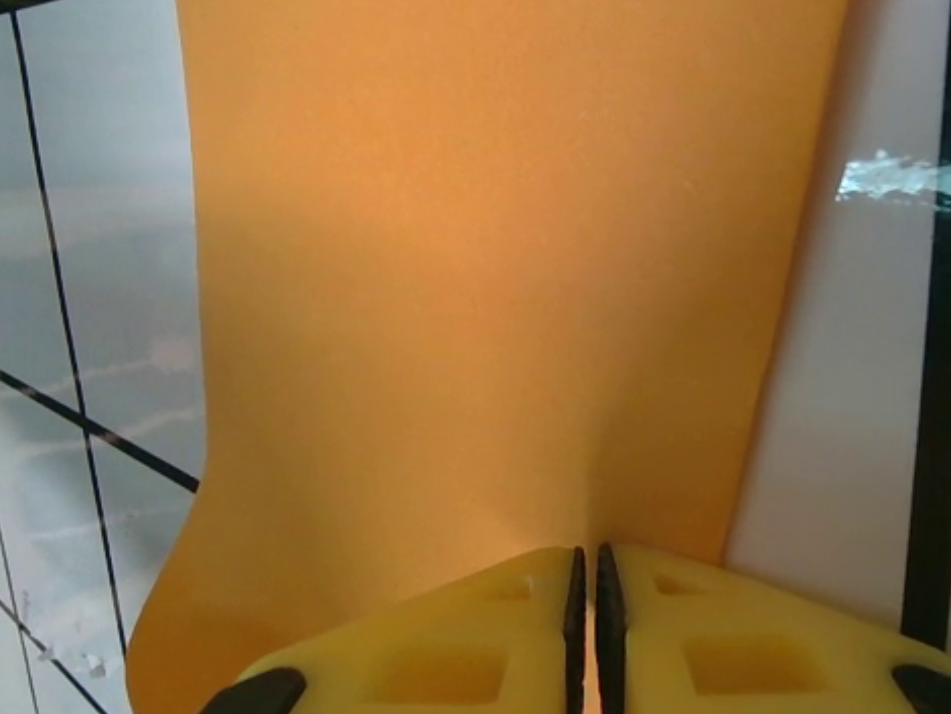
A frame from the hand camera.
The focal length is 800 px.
- Does the sheet at pixel <499, 201> lie left or right of the jaws?
- Left.
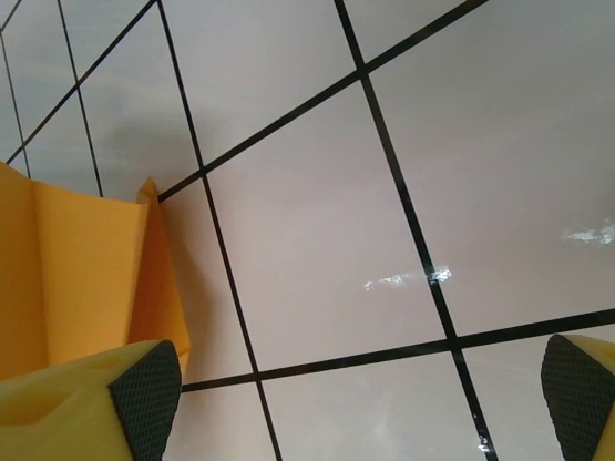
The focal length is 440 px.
- Does the paper at pixel <74, 273> lie left or right of the jaws?
- Left.
